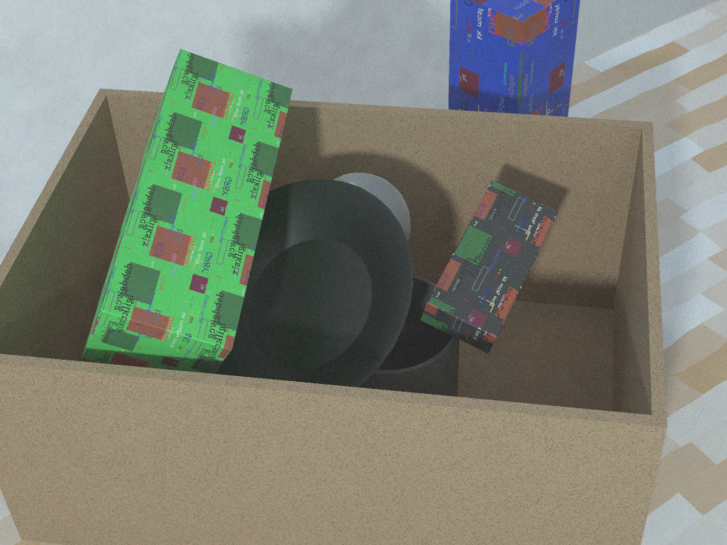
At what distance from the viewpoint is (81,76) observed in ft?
3.955

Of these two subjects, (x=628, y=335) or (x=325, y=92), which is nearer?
(x=628, y=335)

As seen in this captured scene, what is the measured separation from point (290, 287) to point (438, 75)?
861 millimetres

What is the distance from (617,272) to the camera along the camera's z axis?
33.23 inches

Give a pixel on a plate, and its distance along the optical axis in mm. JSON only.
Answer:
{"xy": [323, 287], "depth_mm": 706}

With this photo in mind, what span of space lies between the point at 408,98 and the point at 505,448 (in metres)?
0.964

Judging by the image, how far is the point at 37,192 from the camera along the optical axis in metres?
1.255

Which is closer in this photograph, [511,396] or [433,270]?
[511,396]

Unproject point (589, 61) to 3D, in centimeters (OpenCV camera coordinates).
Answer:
(22.0, -20.5, 112.3)

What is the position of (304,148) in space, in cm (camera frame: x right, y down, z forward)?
(-4.2, -8.7, 81.1)

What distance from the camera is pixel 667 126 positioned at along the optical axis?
1041mm

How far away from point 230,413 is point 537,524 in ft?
0.596

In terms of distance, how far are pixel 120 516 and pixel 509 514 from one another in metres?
0.238

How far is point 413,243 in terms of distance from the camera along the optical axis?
855 millimetres

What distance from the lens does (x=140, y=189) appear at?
0.639 metres

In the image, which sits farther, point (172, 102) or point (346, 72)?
point (346, 72)

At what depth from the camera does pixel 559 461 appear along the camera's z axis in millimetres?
604

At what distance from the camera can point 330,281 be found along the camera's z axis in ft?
2.316
